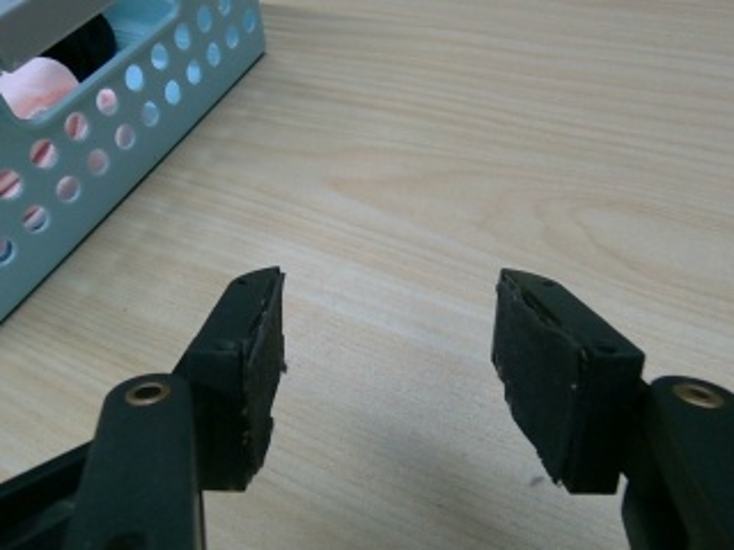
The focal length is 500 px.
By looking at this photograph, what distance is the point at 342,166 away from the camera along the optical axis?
0.657 ft

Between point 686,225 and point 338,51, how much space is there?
0.176 metres

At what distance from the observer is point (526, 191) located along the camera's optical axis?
187 millimetres

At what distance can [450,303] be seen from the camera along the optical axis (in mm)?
160

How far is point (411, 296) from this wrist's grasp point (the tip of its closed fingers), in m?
0.051

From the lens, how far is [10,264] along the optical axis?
15.5cm

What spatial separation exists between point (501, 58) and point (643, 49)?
66mm

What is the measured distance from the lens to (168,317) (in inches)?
6.36

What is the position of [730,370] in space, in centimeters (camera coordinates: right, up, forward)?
(10.1, -2.7, 14.3)

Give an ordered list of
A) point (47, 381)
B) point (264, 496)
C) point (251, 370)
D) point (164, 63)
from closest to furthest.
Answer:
1. point (251, 370)
2. point (264, 496)
3. point (47, 381)
4. point (164, 63)

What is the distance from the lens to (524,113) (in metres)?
0.214

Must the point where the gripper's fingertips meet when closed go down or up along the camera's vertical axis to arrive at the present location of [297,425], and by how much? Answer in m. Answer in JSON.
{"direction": "down", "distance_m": 0.035}

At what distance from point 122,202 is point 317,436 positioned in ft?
0.412

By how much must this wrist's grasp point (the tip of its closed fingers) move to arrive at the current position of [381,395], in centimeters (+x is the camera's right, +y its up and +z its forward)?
(0.0, -2.8, 3.0)

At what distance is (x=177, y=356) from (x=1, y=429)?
0.054 meters

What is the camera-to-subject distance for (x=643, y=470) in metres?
0.067

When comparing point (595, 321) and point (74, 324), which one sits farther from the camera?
point (74, 324)

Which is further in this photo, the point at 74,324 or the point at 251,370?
the point at 74,324

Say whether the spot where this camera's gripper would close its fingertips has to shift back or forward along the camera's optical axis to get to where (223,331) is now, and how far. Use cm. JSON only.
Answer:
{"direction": "back", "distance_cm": 3.8}

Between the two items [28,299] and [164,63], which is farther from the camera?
[164,63]

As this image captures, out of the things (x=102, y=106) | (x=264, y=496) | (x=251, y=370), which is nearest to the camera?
(x=251, y=370)

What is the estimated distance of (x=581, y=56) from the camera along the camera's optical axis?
238 mm

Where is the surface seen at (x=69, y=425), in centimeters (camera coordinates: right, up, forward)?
(-8.7, -4.4, 14.1)

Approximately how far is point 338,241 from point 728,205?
0.450 ft

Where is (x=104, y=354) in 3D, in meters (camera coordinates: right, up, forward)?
(-0.084, -0.025, 0.154)

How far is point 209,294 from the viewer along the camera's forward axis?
0.546 feet
